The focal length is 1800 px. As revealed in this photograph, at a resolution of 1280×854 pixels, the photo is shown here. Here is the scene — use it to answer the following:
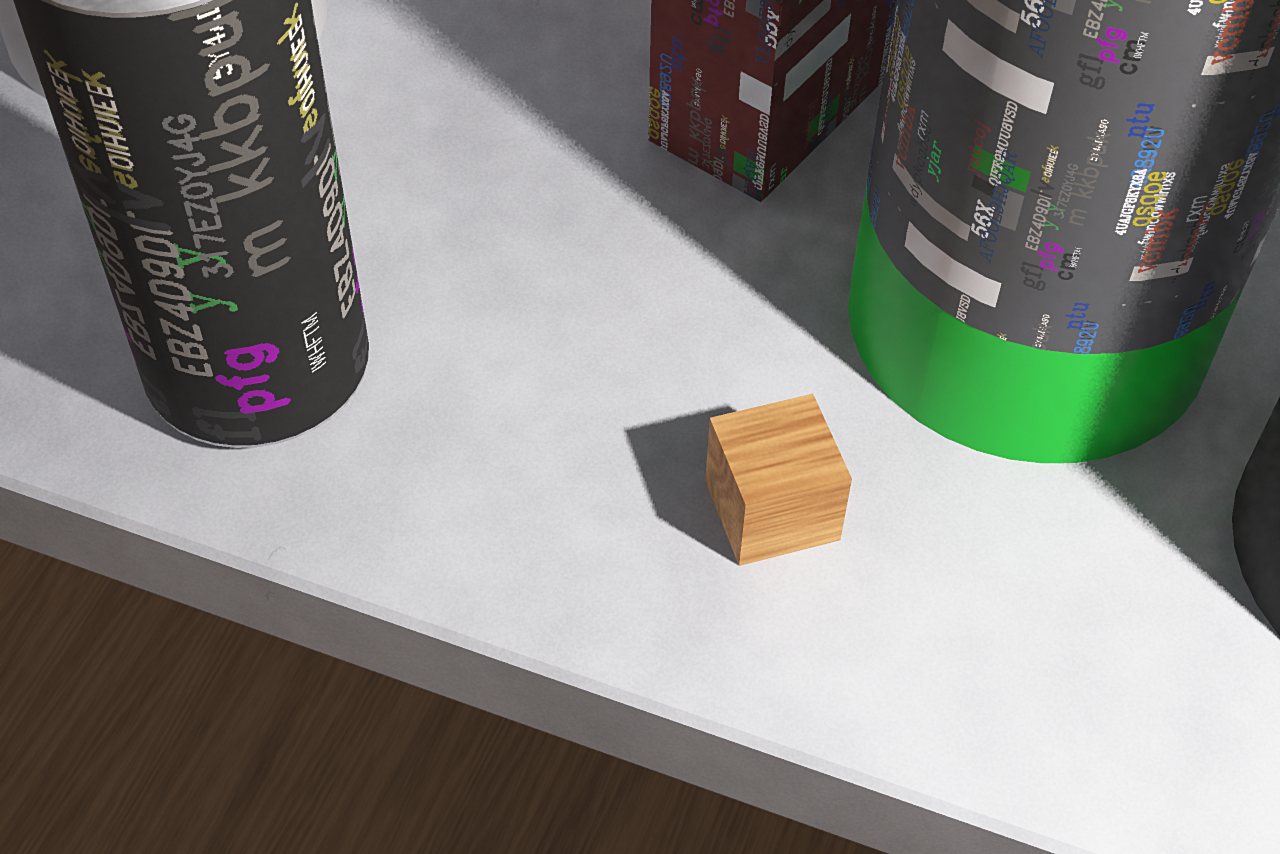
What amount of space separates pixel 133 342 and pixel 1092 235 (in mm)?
204

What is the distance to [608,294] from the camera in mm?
442

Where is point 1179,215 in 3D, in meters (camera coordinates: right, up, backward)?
(0.104, 0.041, -0.349)

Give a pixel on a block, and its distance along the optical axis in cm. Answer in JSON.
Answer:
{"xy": [777, 479], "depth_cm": 38.1}

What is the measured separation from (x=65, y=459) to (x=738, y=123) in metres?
0.179

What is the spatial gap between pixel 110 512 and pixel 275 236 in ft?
0.276

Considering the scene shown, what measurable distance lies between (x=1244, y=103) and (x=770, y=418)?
0.118 m

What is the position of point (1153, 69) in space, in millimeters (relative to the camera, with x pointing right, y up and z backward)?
(91, 63, -318)

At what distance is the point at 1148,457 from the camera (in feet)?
1.362

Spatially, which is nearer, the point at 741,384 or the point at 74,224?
the point at 741,384

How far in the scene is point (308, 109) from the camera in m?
0.349

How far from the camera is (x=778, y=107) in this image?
1.439 feet

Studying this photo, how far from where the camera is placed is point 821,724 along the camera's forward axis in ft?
1.224

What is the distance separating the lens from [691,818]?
3.438 ft

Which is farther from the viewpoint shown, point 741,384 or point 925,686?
point 741,384

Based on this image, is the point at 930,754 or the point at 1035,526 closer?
the point at 930,754

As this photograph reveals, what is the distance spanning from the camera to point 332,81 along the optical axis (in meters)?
0.487

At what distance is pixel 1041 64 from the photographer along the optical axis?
1.069ft
